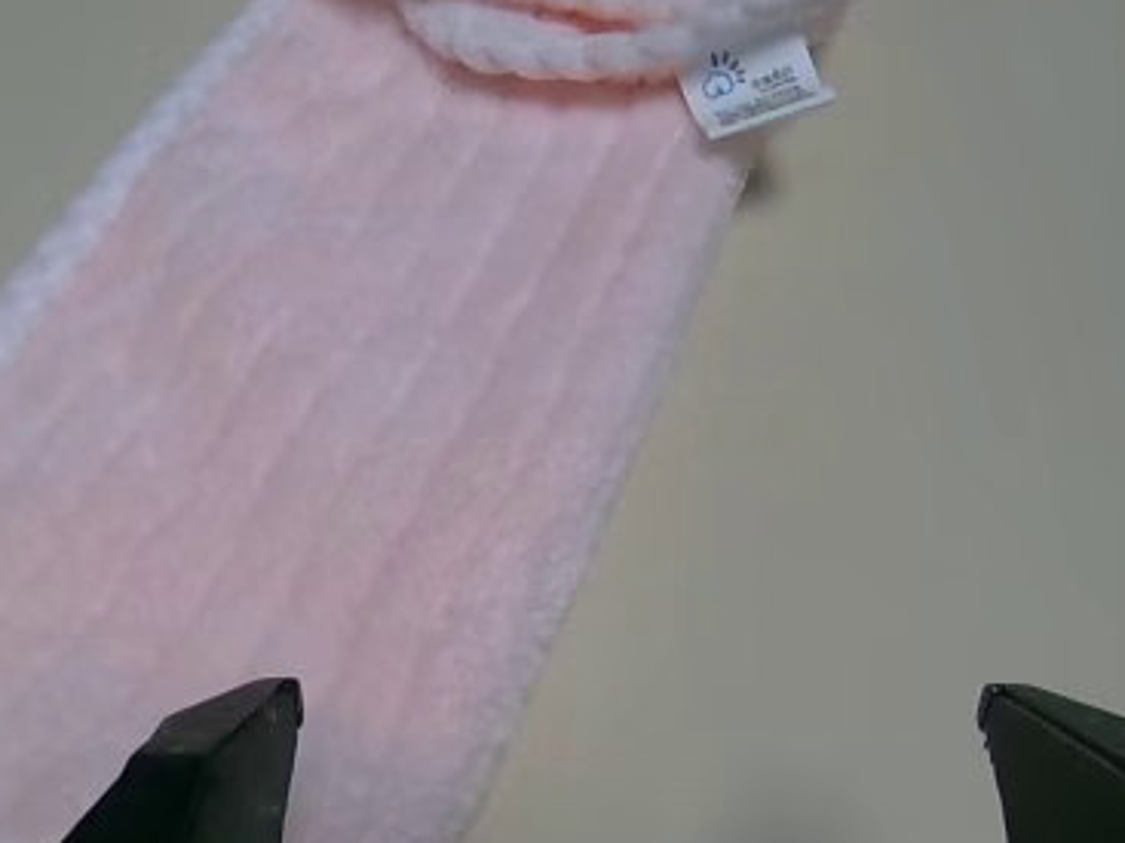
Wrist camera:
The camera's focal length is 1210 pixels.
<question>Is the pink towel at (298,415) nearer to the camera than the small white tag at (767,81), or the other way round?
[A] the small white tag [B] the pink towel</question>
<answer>B</answer>
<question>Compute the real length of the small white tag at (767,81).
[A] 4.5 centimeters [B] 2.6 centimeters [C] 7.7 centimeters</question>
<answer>B</answer>
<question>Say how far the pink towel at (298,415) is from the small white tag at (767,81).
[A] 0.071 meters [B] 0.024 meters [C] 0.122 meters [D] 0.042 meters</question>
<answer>C</answer>
